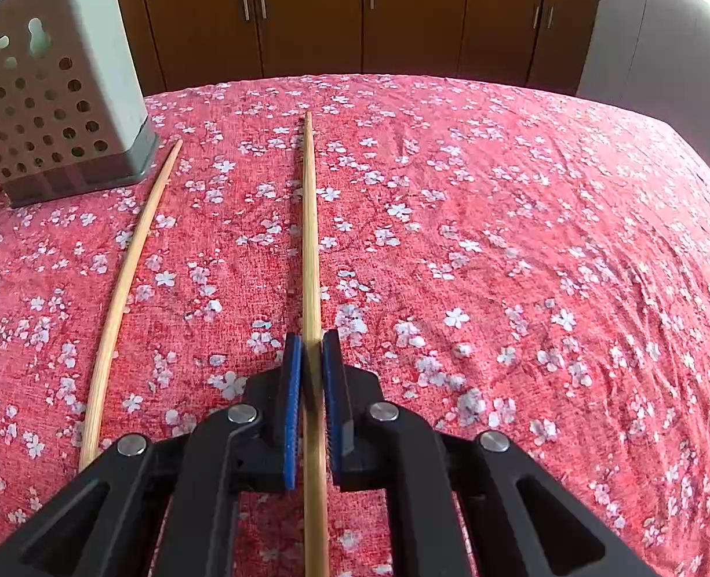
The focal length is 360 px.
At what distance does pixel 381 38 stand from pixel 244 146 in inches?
48.50

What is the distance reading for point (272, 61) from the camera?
3.582 ft

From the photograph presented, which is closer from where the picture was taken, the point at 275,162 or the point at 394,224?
the point at 394,224

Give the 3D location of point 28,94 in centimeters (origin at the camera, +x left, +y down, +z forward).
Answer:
(17.9, -10.5, 11.3)

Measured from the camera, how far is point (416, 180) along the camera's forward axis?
0.198 m

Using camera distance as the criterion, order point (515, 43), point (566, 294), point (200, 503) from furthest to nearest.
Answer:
point (515, 43) > point (566, 294) > point (200, 503)

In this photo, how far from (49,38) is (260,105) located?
16.9cm

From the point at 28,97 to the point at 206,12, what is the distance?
1.158 meters

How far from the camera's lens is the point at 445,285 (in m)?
0.156

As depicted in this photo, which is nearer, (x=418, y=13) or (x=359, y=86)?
(x=359, y=86)

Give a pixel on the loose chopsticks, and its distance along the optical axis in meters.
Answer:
[127,284], 0.140 meters

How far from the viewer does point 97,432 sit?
0.102m

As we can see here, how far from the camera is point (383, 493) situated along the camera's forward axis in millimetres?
105

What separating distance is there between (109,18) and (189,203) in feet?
0.404

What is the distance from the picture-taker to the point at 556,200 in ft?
0.654

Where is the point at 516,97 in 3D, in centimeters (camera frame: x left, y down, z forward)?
(-16.6, -18.1, 29.2)

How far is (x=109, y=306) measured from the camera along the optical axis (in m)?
0.136

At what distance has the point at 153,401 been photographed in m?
0.115
